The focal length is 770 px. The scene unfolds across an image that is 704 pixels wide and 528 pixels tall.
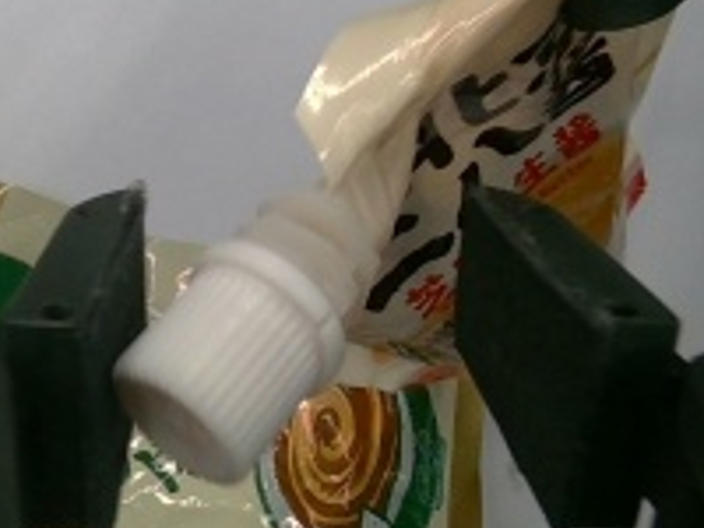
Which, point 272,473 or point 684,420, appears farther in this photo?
point 272,473

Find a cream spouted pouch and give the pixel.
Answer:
(501, 135)

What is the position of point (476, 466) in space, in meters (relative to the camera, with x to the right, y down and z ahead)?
(0.035, 0.058, 0.236)

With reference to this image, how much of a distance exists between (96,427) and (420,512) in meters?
0.155

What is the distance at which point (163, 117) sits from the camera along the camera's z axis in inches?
11.16

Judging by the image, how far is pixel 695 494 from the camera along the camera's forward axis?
0.245 feet

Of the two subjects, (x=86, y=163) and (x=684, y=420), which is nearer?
(x=684, y=420)

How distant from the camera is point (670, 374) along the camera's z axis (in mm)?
79

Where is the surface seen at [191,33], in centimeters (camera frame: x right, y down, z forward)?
(-6.6, -9.5, 30.3)

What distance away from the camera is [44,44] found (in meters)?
0.291

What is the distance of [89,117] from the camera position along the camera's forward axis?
279 mm

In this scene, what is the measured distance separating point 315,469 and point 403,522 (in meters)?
0.026

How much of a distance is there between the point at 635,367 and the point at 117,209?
0.200 ft

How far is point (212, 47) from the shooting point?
301 mm

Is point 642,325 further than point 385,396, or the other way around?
point 385,396

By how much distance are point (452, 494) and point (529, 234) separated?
0.481 feet

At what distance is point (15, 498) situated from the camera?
0.179 feet

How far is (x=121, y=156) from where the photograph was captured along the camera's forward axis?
0.896 ft
